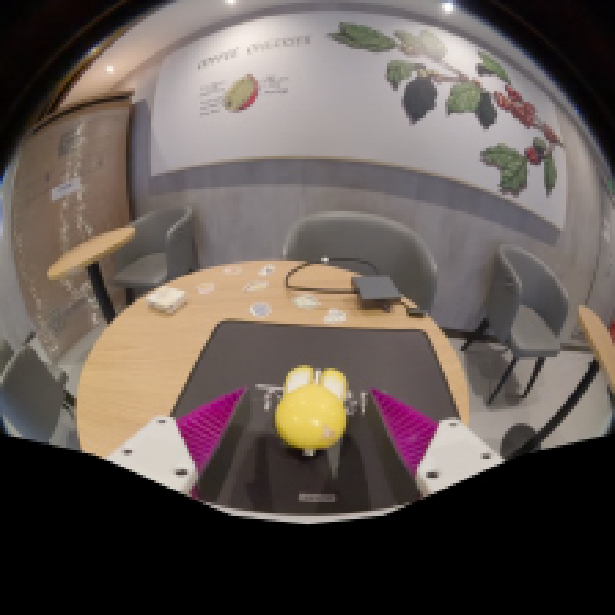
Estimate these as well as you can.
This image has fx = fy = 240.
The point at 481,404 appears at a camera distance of 96.0 cm.
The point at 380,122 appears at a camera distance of 89.2 cm.
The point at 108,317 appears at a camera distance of 93.1 cm.
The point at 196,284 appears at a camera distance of 43.2 cm.
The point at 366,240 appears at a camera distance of 108.8 cm.
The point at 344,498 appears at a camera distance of 14.5 cm.
